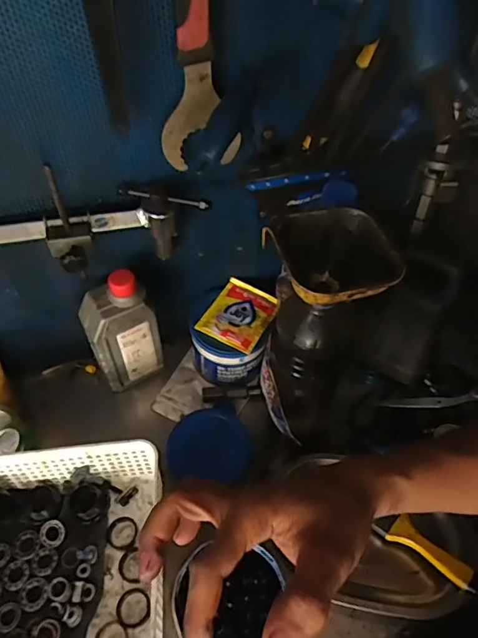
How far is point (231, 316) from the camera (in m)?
0.592
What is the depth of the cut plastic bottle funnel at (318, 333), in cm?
47.1
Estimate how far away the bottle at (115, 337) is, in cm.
58.6
